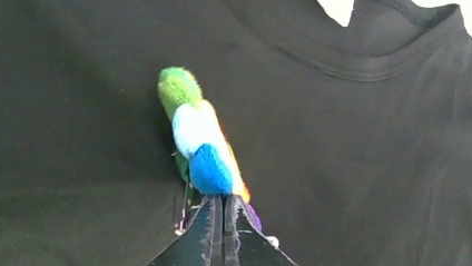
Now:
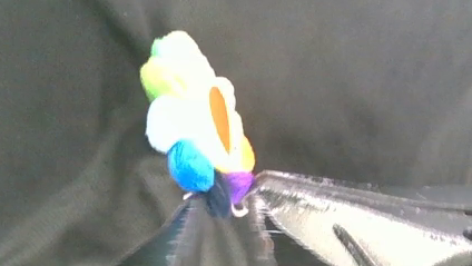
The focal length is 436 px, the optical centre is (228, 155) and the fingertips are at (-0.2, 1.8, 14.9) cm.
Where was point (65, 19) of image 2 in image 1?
[62, 94]
